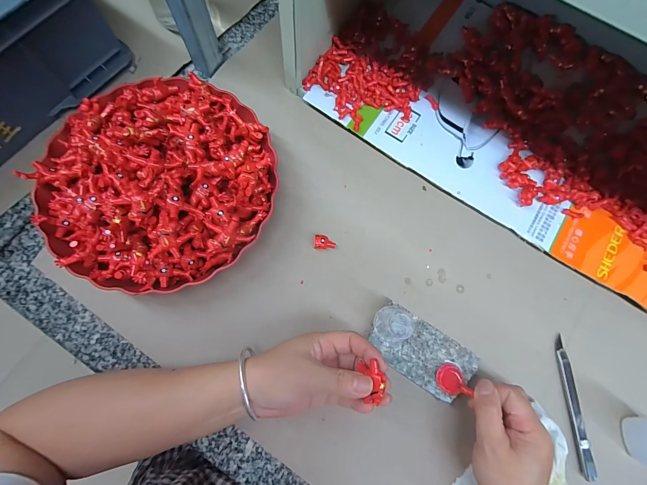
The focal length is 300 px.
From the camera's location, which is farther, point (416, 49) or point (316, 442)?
point (416, 49)

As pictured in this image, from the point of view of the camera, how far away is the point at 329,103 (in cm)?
39.4

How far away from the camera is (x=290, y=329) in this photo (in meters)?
0.337

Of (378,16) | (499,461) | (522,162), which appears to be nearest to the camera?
(499,461)

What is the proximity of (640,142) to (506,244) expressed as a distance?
0.769 feet

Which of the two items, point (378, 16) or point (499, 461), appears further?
point (378, 16)

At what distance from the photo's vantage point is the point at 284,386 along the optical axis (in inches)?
9.79

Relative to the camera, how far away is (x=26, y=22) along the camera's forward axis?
0.945 feet

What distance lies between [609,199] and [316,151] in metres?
0.372

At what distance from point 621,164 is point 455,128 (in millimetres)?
210

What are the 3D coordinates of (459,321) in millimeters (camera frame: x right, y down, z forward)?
(160, 93, 355)

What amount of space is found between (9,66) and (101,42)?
4.03 inches

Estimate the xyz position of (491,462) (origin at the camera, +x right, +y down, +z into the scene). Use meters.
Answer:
(0.142, 0.186, 0.253)

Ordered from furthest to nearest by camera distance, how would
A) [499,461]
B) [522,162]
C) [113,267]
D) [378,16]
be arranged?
1. [378,16]
2. [522,162]
3. [113,267]
4. [499,461]

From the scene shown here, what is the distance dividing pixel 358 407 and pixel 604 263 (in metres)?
0.344

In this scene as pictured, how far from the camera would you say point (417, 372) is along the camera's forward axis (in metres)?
0.316

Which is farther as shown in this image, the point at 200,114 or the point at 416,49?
the point at 416,49

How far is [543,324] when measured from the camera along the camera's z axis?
358 mm

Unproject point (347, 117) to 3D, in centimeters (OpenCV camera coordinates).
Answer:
(3.1, -16.2, 38.8)

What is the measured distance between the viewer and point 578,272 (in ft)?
1.188

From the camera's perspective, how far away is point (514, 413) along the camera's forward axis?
269mm

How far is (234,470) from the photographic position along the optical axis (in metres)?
0.302

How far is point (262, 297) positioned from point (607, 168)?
0.461 meters
